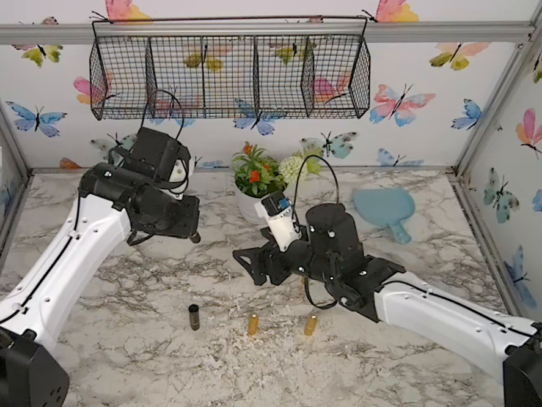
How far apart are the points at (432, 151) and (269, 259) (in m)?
0.735
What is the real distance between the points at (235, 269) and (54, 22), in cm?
65.1
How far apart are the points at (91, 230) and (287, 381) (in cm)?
54.4
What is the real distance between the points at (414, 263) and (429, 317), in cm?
54.3
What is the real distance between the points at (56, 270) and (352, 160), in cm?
94.9
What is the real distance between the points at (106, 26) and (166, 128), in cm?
29.3
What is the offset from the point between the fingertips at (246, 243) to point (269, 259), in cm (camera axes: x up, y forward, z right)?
-1.9, -10.3, 3.0
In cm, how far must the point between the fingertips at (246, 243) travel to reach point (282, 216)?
13.1
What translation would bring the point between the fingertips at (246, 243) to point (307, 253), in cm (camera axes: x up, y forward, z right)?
-0.9, -11.6, 8.9
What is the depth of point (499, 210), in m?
1.121
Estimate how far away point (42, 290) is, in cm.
47.4
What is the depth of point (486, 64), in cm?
102.7
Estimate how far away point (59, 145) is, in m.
1.204
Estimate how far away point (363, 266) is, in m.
0.668
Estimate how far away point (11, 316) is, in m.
0.458
